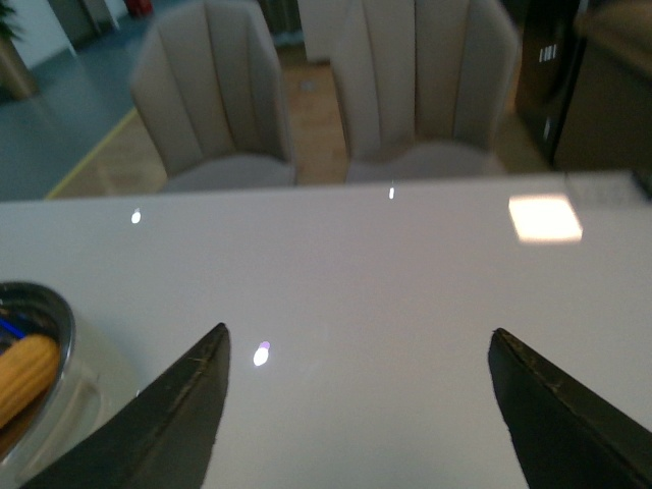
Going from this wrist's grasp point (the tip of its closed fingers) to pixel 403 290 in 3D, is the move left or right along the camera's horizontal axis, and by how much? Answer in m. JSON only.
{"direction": "right", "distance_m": 0.090}

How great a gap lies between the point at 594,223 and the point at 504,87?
1.953 ft

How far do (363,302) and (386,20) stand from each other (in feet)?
2.643

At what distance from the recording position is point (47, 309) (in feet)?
1.210

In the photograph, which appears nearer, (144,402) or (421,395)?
(144,402)

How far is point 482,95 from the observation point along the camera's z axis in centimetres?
103.9

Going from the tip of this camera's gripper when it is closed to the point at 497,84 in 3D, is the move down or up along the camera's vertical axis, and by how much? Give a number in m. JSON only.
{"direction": "up", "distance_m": 0.436}

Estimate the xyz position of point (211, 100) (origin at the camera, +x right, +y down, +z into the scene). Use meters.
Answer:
(-0.331, -0.430, 1.166)

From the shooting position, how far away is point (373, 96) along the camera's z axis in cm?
107.9

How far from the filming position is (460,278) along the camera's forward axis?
51.5cm

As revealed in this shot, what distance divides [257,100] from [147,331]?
80.9cm

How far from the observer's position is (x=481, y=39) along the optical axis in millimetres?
984

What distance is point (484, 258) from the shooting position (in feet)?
1.758

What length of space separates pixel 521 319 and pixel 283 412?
0.283 meters

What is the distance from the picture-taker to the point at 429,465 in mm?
354

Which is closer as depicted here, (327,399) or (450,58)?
(327,399)

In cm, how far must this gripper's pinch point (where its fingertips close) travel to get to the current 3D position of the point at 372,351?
36.3

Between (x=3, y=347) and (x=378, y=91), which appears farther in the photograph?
(x=378, y=91)

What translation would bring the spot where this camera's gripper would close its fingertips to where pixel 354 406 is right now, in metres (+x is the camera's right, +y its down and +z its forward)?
(0.020, 0.135, 0.303)

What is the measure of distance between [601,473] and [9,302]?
468 millimetres

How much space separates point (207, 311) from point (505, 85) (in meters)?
0.916

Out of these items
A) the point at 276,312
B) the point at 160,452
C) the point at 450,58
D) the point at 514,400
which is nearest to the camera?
the point at 160,452

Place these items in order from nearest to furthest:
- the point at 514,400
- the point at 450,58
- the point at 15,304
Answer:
the point at 514,400, the point at 15,304, the point at 450,58

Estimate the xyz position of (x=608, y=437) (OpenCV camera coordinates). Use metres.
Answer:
(0.046, 0.031, 0.065)

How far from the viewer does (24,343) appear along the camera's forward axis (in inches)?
15.20

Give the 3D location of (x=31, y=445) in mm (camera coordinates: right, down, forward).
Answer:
(-199, 133, 272)

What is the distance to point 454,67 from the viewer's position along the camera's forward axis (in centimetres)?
104.0
